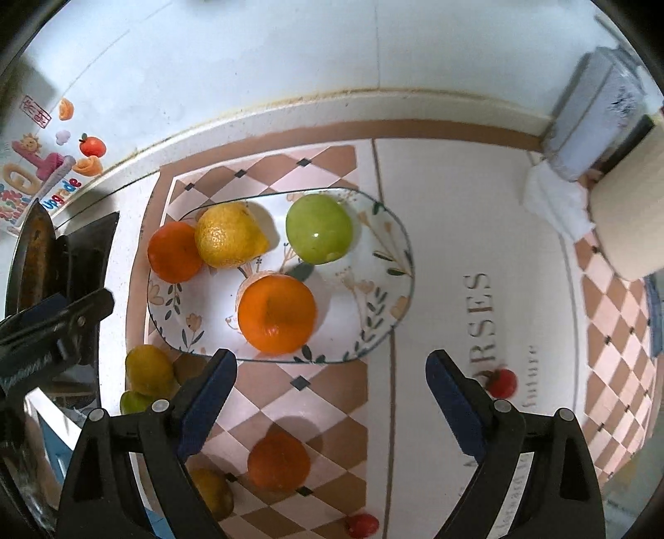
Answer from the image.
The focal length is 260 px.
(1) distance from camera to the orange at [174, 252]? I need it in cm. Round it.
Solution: 21cm
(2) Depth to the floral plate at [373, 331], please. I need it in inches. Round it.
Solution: 8in
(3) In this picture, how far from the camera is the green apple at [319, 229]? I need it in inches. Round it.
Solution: 8in
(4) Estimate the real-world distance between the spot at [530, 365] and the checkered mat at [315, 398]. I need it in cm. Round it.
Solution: 22cm
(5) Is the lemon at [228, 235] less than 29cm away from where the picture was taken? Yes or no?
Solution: Yes
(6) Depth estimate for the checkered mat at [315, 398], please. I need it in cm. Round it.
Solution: 22cm
